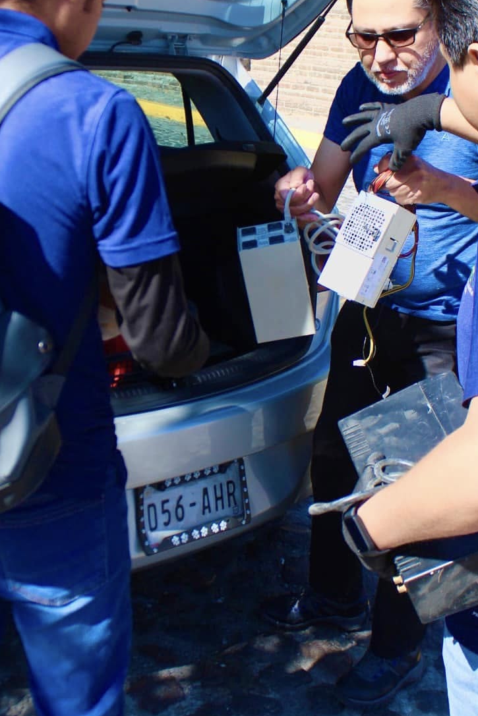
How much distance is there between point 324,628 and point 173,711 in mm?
600

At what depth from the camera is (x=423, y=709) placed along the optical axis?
2.53m

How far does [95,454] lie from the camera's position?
1479 millimetres

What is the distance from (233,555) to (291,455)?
760 mm

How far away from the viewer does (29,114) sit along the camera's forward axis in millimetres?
1257

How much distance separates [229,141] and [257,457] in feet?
3.49

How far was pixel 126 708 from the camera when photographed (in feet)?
7.95

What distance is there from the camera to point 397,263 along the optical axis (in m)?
2.27

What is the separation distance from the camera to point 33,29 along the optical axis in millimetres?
1356

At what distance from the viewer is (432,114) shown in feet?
6.16

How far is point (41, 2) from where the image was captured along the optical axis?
4.53 feet

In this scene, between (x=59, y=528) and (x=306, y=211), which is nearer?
(x=59, y=528)

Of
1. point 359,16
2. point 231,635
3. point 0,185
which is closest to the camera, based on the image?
point 0,185

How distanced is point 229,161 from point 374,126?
0.78 m

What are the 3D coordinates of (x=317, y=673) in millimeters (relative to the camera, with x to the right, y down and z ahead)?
(224, 911, 2638)

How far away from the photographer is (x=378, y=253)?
2.03m

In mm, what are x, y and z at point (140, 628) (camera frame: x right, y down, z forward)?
(-306, 828, 2754)

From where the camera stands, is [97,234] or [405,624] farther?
[405,624]

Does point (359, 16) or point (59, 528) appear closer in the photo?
point (59, 528)

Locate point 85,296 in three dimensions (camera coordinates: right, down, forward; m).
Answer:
(-0.25, -0.10, 1.40)

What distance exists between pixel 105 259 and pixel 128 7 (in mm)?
1833

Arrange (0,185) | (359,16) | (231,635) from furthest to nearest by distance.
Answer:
(231,635) > (359,16) > (0,185)

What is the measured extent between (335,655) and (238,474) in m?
0.75
